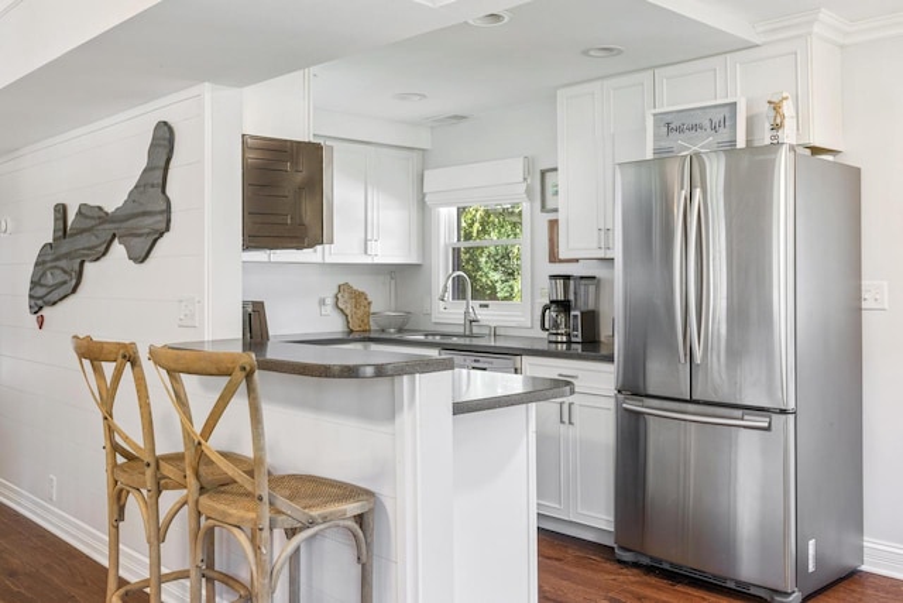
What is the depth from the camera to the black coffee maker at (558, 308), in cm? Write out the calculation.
Opposite edges: (557, 274), (554, 342)
Real size across the line of sight ≈ 36.8 cm
Apparent size = sqrt((557 - 554)^2 + (342 - 274)^2) = 68 px
Focal length ≈ 840 px
Distance from the camera = focal length * real size / apparent size = 840 * 36.8 / 68 = 454.6 cm
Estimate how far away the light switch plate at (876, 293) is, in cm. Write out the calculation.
Opposite edges: (875, 280), (875, 310)
Real size across the line of sight ≈ 12.8 cm
Apparent size = 310 - 280 = 30 px
Distance from the camera = focal length * real size / apparent size = 840 * 12.8 / 30 = 358.4 cm
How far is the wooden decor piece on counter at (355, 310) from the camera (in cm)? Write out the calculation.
Opposite edges: (350, 283), (350, 332)
Real size across the line of sight ≈ 32.9 cm
Apparent size = 332 - 283 = 49 px
Distance from the camera = focal length * real size / apparent size = 840 * 32.9 / 49 = 564.0 cm
